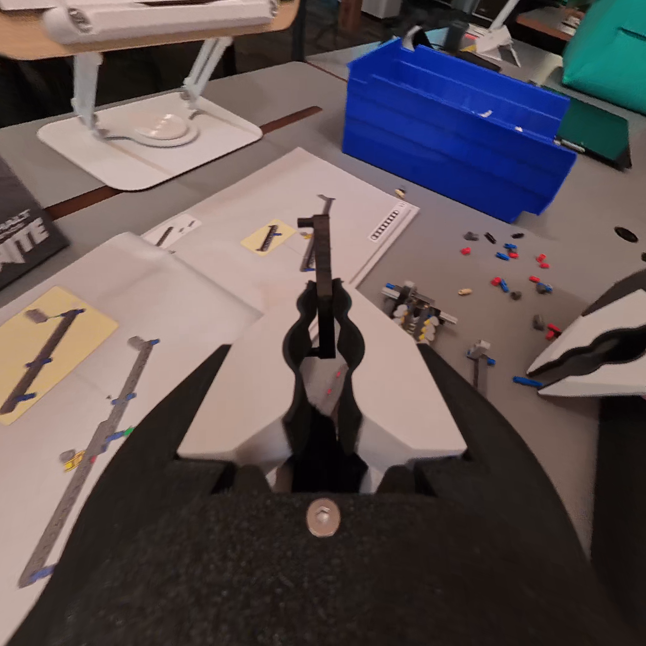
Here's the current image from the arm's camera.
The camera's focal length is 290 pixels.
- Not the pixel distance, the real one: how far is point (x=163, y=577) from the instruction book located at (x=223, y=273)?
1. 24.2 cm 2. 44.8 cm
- 1
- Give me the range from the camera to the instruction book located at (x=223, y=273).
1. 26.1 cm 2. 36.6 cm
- 1
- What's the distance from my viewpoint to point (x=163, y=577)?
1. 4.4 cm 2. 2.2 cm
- 1
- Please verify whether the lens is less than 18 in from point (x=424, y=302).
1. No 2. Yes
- 2
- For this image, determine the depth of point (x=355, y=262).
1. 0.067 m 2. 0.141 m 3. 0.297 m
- 3
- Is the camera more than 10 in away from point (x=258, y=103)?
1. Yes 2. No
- 1
